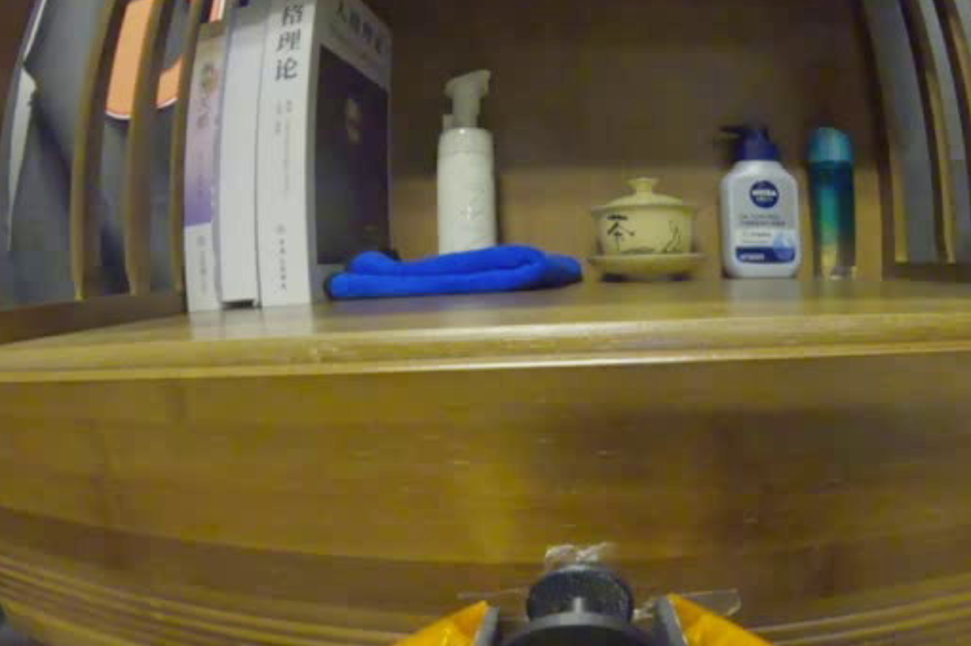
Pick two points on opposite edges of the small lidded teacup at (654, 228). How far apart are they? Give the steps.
True size ≈ 6.9 cm
Edge pixels: (595, 228), (694, 228)
Apparent size = 694 - 595 = 99 px
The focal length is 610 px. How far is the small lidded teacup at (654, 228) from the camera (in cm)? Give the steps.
Depth = focal length × true size / apparent size = 610 × 6.9 / 99 = 42.5 cm
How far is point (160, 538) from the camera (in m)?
0.148
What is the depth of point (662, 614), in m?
0.130
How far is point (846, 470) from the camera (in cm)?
13.8
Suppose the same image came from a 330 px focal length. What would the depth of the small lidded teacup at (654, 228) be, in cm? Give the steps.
Depth = focal length × true size / apparent size = 330 × 6.9 / 99 = 23.0 cm
